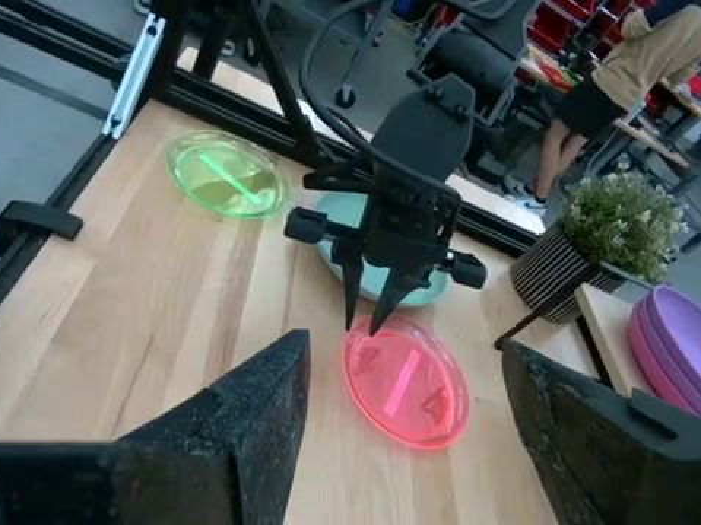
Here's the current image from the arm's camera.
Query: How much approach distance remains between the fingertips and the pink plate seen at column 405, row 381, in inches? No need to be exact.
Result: 13 in
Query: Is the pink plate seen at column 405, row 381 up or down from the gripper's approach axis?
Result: down
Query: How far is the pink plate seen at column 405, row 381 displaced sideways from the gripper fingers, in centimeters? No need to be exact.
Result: right by 4 cm
